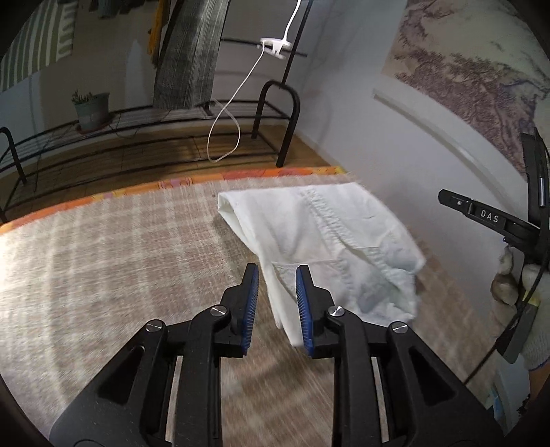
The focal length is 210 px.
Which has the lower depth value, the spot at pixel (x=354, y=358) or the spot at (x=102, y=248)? The spot at pixel (x=354, y=358) is closest.
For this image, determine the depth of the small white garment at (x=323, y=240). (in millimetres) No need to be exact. It's about 259 mm away.
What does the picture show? A black gripper reaches toward a folded piece of white clothing on a beige woven-looking surface, with a black rack behind it and another robot gripper at the right.
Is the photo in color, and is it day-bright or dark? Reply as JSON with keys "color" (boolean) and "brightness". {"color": true, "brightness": "day-bright"}
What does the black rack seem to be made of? Metal bars
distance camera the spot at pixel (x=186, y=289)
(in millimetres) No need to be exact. Its depth is about 190 mm.
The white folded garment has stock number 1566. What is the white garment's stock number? 1566
